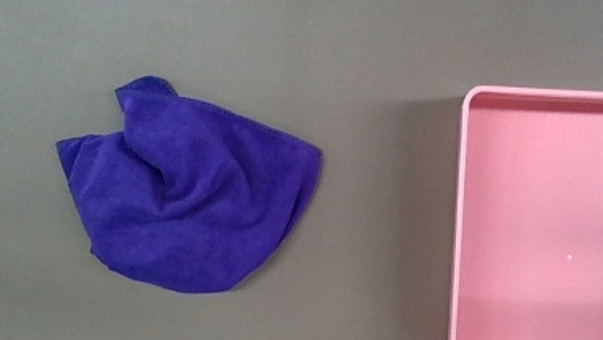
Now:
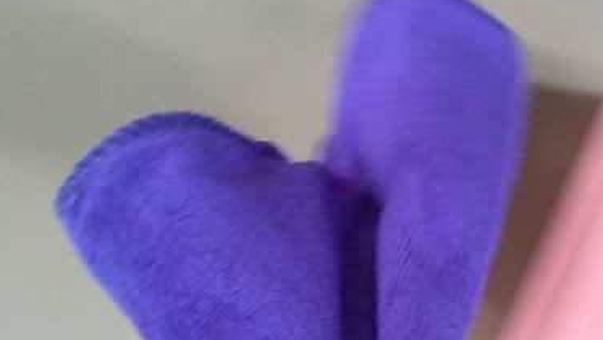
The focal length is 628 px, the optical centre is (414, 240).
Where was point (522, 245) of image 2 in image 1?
[438, 216]
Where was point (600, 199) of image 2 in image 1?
[477, 169]
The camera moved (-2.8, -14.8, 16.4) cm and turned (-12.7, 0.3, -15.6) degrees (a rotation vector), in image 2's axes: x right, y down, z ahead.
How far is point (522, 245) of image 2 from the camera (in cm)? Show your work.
Same point in image 1: (438, 216)
Lens distortion: small
Corrected for the turn = (438, 216) rotated by (12.7, -0.3, 15.6) degrees = (461, 82)
Disparity in y = 82 - 245 = -163 px
Pixels from centre = 82 - 240 = -158 px
Depth = (focal length * move down - pixels from centre * move ahead) / disparity = (628 * (-14.8) - (-158) * 16.4) / (-163) = (-9294.4 - (-2591.2)) / (-163) = -6703.2 / (-163) = 41.1 cm
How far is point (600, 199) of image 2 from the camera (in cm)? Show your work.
Same point in image 1: (477, 169)
Lens distortion: small
Corrected for the turn = (477, 169) rotated by (12.7, -0.3, 15.6) degrees = (514, 44)
Disparity in y = 44 - 199 = -155 px
Pixels from centre = 44 - 240 = -196 px
Depth = (focal length * move down - pixels from centre * move ahead) / disparity = (628 * (-14.8) - (-196) * 16.4) / (-155) = (-9294.4 - (-3214.4)) / (-155) = -6080 / (-155) = 39.2 cm
